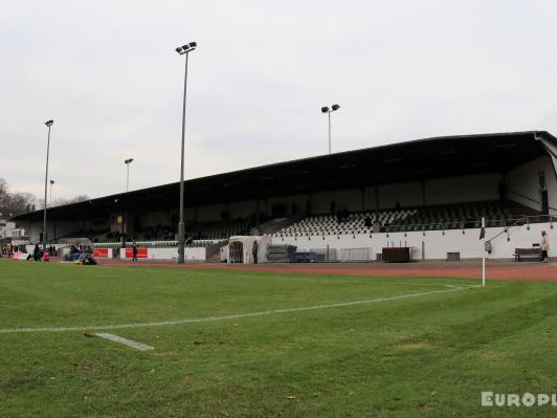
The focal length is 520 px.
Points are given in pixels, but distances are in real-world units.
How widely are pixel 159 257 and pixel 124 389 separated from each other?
51.2 meters

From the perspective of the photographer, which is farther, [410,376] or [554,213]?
[554,213]

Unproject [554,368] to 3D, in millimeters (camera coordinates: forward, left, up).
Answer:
(5496, -2957, -1706)

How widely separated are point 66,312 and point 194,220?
65658mm

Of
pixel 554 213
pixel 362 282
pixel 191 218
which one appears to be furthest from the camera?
pixel 191 218

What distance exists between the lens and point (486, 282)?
18.5m

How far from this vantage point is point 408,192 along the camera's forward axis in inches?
1953

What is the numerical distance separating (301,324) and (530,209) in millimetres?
35092

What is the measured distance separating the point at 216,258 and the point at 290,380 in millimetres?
45043

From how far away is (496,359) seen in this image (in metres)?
5.92

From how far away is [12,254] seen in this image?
2571 inches

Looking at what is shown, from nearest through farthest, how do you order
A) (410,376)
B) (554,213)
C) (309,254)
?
1. (410,376)
2. (554,213)
3. (309,254)

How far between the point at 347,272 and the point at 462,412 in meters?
25.0

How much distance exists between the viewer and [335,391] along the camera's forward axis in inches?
191

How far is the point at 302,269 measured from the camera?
32.9 metres

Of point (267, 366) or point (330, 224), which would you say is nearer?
point (267, 366)

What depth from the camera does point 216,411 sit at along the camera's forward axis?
4324 millimetres

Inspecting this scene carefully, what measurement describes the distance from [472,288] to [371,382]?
11941 millimetres

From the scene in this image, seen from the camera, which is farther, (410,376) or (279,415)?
(410,376)

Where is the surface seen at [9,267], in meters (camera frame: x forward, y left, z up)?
(29.14, 14.93, -3.26)

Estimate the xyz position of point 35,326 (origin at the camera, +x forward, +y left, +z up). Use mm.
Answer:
(7869, 3659, -1764)

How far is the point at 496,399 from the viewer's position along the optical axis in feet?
15.1

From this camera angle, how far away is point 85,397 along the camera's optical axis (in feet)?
15.0
